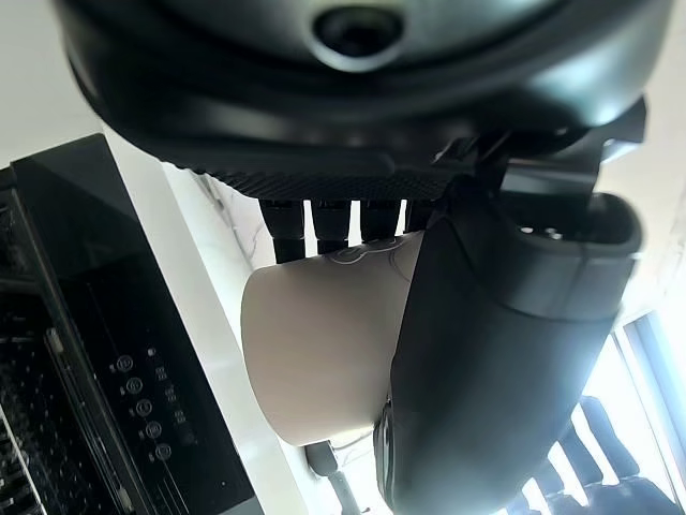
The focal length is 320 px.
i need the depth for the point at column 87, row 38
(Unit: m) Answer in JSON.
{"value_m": 0.040}
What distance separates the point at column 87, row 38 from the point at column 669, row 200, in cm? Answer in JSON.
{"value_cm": 144.9}
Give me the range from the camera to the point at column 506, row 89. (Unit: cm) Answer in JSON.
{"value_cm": 4.5}
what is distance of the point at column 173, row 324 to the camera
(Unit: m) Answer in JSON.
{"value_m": 0.329}
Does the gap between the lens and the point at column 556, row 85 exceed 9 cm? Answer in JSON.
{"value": false}
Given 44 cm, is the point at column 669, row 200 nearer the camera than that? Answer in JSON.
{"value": false}
